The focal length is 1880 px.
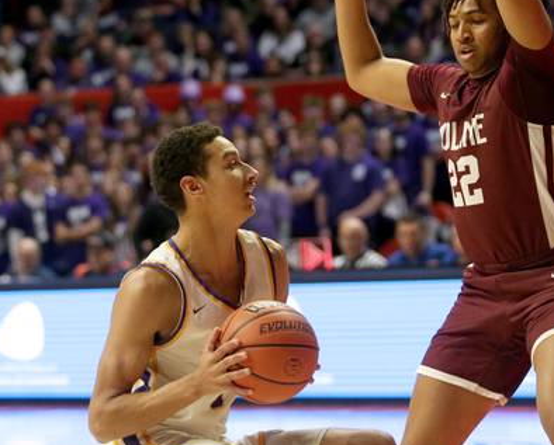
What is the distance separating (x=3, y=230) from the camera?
17.8 metres

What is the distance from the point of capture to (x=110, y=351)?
4.77 meters

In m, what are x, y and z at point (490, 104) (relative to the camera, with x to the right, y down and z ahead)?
(0.62, -0.35, 5.48)

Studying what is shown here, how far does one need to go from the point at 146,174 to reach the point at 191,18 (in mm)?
5829

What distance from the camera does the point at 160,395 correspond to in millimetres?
4661

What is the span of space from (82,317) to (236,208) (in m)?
10.6

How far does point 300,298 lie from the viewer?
1476cm

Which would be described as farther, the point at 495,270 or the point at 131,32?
the point at 131,32

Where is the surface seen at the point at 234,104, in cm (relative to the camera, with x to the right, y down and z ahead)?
(-45, -123, 1965)

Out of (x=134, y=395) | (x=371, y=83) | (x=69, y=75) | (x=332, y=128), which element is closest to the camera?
(x=134, y=395)

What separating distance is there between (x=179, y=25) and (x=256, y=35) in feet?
3.89

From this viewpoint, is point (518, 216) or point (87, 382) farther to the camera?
point (87, 382)

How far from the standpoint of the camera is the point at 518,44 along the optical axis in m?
5.33

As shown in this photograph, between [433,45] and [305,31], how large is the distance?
2.30 metres

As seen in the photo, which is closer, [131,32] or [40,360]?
[40,360]

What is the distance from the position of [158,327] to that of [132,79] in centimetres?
1710

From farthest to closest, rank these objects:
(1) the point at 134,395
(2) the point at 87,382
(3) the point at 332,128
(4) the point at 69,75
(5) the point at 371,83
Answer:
(4) the point at 69,75 → (3) the point at 332,128 → (2) the point at 87,382 → (5) the point at 371,83 → (1) the point at 134,395

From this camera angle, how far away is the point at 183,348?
16.1 feet

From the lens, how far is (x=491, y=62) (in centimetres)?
561

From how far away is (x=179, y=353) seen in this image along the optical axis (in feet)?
16.1

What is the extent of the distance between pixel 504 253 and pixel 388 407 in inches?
349

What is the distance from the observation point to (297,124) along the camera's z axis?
1854cm

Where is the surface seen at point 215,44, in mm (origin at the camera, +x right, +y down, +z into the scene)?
(-742, -2173, 22948)
